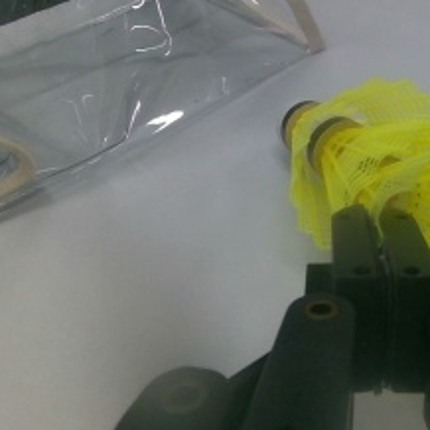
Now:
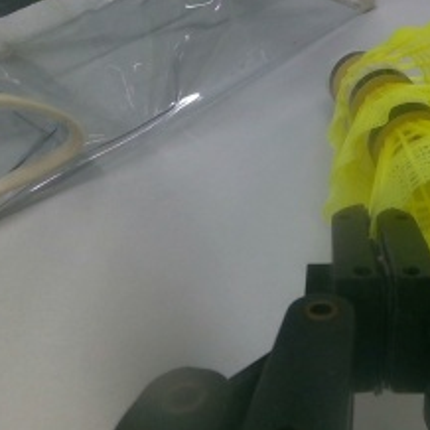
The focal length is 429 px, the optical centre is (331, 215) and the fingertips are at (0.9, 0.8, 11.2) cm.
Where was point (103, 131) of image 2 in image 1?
[55, 160]
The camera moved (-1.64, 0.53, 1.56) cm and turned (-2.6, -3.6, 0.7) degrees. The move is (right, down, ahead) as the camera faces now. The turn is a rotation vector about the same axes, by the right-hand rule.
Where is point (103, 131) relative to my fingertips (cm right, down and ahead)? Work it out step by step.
Same point in image 1: (55, 160)
Lens distortion: small
Without the rotation = (55, 160) rotated by (2.6, 3.6, -0.7) degrees = (89, 146)
Shift in y = 146 - 131 = 15 px
Pixels from centre = 146 - 215 = -69 px
Depth = (focal length * move down - pixels from centre * move ahead) / shift = (429 * 0.53 - (-69) * 1.56) / 15 = (227.37 - (-107.64)) / 15 = 335.01 / 15 = 22.3 cm
Right of the camera ~ -12.0 cm
Down from the camera ~ -4.4 cm
Offset = (right, down, depth) - fingertips = (-12.0, -4.4, 22.3) - (0.9, 0.8, 11.2) = (-12.9, -5.2, 11.1) cm
Between the fingers? no
